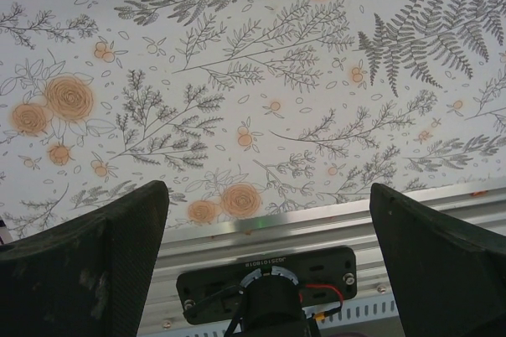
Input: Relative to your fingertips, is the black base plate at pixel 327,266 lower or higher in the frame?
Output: In the frame, the black base plate at pixel 327,266 appears lower than the fingertips.
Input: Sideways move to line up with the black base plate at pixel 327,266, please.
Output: The side offset from the fingertips to the black base plate at pixel 327,266 works out to 6.7 centimetres right.
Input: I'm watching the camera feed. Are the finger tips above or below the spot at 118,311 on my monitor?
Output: The finger tips appear above the spot at 118,311 in the 2D image.
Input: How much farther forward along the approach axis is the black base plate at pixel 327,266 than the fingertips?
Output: Measured along the approach axis, the fingertips are short of the black base plate at pixel 327,266 by 5.1 centimetres.
